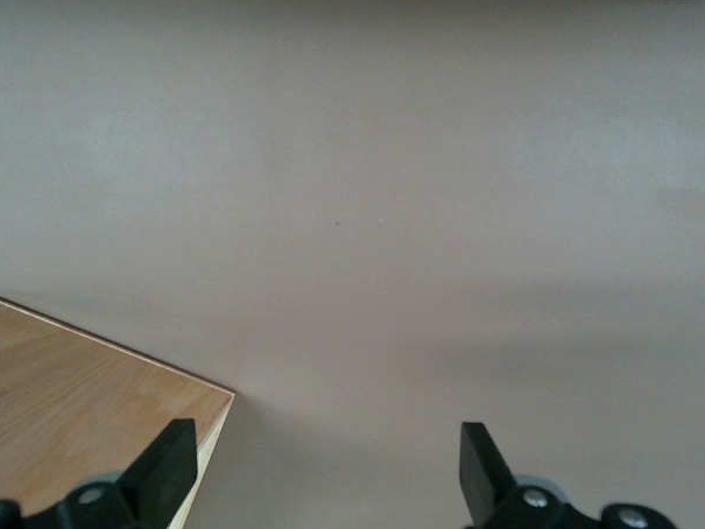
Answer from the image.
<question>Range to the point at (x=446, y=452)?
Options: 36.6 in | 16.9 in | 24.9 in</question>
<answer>24.9 in</answer>
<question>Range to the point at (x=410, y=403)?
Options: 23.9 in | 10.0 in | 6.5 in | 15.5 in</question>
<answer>23.9 in</answer>
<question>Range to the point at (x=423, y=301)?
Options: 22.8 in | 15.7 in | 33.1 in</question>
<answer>22.8 in</answer>
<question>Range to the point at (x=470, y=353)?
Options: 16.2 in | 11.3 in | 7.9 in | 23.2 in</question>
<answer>23.2 in</answer>
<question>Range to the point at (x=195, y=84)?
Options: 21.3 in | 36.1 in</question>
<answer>21.3 in</answer>
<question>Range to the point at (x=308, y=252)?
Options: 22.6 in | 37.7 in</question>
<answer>22.6 in</answer>
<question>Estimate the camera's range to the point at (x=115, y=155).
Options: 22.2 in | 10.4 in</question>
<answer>22.2 in</answer>
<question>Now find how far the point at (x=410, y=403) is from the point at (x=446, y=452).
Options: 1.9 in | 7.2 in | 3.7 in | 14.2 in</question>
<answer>3.7 in</answer>
